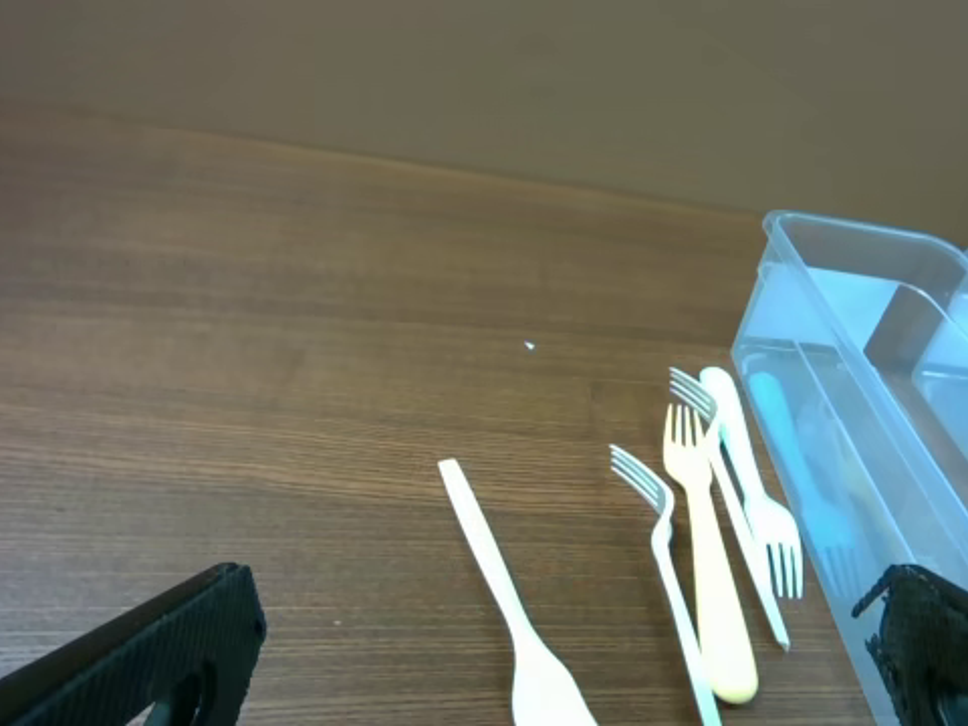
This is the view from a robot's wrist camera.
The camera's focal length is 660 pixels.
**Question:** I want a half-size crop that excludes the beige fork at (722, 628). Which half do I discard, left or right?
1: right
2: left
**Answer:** 1

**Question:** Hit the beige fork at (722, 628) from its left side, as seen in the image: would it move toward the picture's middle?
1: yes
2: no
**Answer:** 2

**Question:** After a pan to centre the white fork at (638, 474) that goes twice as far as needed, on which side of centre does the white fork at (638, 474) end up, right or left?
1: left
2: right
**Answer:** 1

